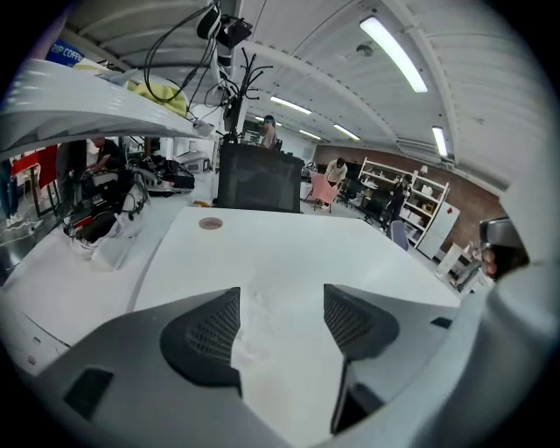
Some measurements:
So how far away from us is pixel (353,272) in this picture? 0.284 metres
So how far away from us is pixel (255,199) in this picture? 0.694 metres
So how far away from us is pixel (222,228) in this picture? 0.299 metres
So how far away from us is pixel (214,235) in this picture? 0.270 metres
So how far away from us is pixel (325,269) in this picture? 0.271 metres
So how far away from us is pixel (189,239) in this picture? 0.237 metres
